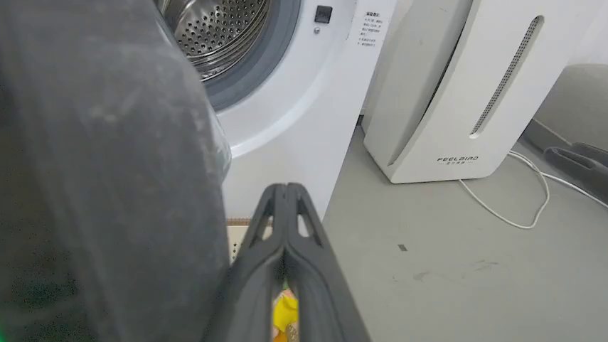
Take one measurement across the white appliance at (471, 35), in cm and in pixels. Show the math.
Physical size ≈ 40.8 cm
Edges: (410, 7), (558, 76)
Size in the image = √((558 - 410)² + (76 - 7)²) = 163 px
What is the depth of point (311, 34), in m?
0.492
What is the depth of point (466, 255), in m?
0.842
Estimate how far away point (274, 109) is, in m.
0.553
